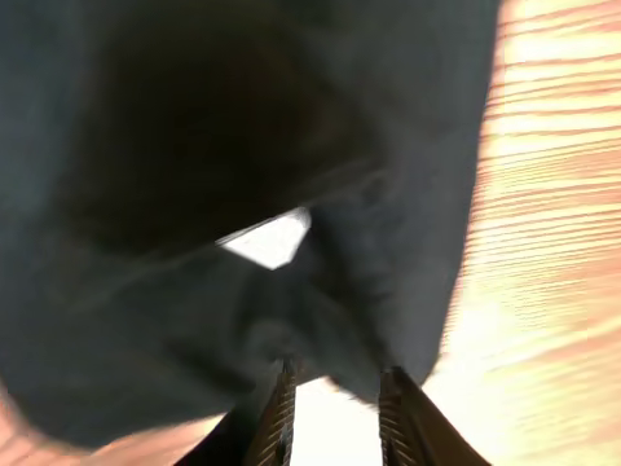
**if the hand moves 3 in straight ahead, does it still fall short of the dark fabric seen at (127, 342)**
Yes.

**Tell me the sideways offset of the dark fabric seen at (127, 342) relative to the end effector. Tell me briefly.**
Should be 4 in to the left.

